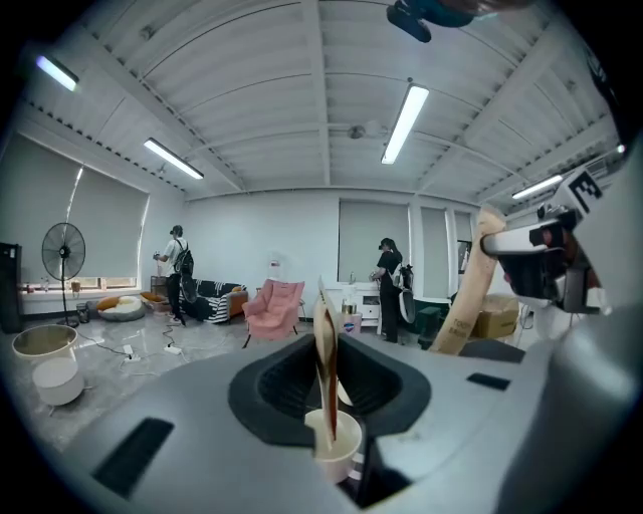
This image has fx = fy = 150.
The image puts the spot at pixel 378,171 at a depth of 2.54 m.
Between the spot at pixel 226,349 and the spot at pixel 333,269, the one lying at greater depth is the spot at pixel 333,269.
The spot at pixel 269,217 has a depth from the camera of 3.08 m.
The camera is separated from the spot at pixel 430,231 by 2.96 m.
